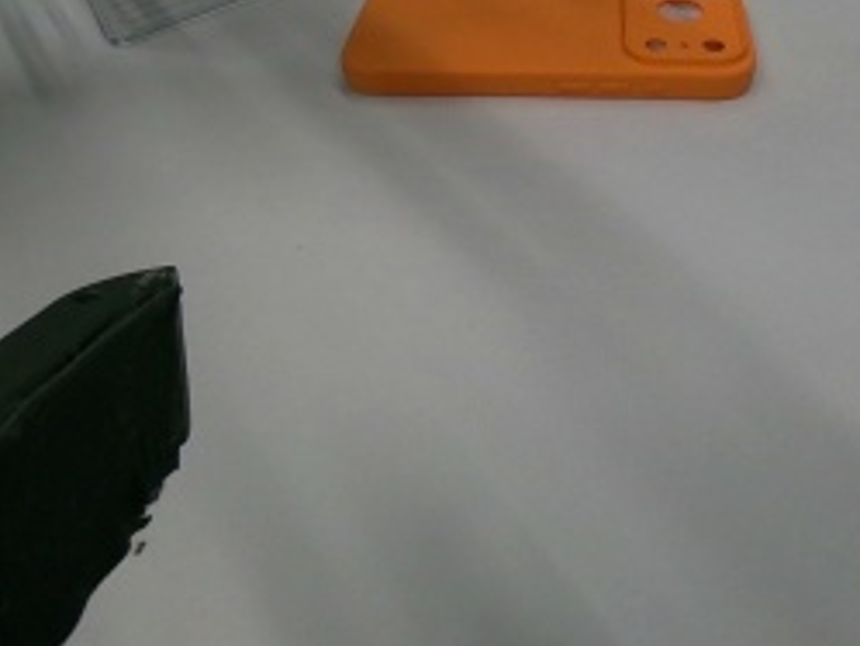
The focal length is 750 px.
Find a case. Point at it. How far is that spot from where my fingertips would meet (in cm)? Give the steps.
Where the fingertips would meet: pixel (536, 278), depth ≈ 11.2 cm
Case: pixel (547, 36), depth ≈ 28.3 cm
Ahead = object depth − fingertip depth = 28.3 − 11.2 = 17.1 cm
Right of the fingertips ≈ 1.8 cm
Down from the fingertips ≈ -8.1 cm
Straight-line distance = √(ahead² + right² + down²) = √(17.1² + 1.8² + (-8.1)²) = 19.0 cm
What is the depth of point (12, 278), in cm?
23.7
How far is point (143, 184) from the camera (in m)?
0.263
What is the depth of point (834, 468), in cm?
16.9
